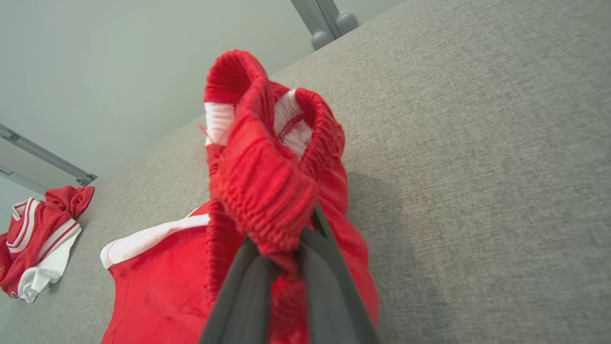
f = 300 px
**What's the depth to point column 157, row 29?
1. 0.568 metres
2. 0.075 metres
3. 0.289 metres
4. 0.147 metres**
1

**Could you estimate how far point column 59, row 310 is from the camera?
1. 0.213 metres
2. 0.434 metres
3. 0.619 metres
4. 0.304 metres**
4

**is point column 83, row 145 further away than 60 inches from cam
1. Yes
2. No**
2

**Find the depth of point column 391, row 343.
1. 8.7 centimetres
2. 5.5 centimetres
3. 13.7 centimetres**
3

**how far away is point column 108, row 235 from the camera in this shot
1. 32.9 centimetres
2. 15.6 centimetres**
1

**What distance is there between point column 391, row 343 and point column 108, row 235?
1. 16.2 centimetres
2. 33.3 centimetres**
2

